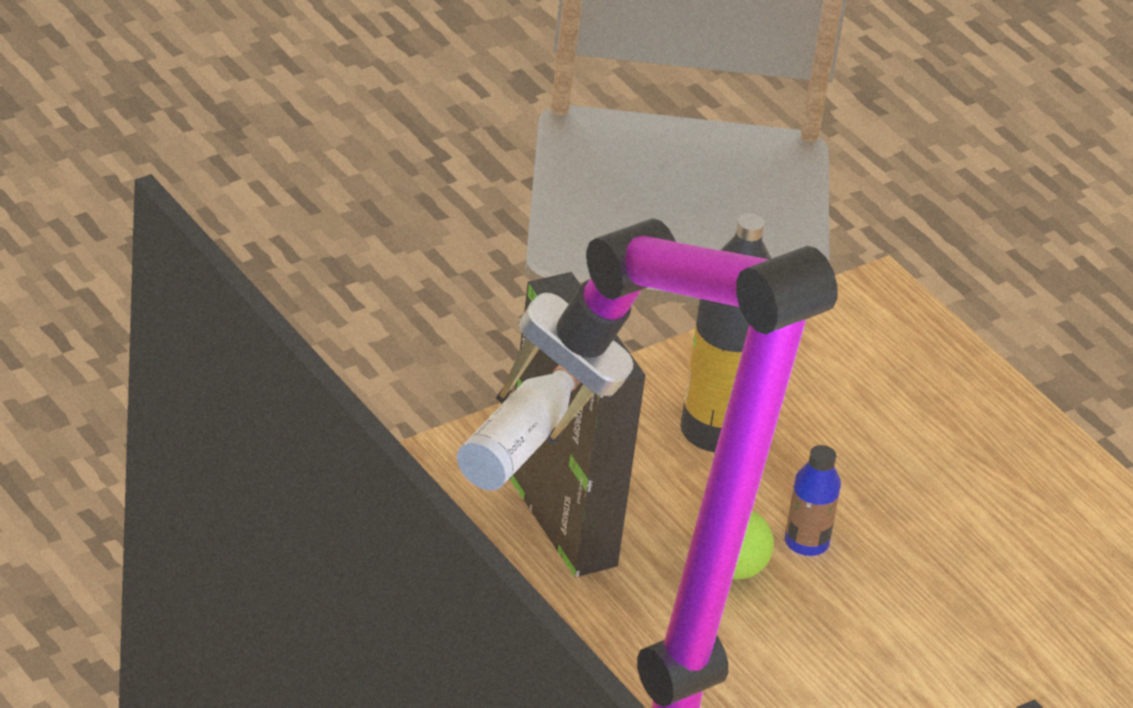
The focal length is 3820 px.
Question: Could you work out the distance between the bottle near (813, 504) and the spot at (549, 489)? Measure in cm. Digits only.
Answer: 30

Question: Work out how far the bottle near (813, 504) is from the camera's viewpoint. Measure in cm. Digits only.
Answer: 429

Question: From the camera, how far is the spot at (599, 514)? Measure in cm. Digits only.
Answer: 423

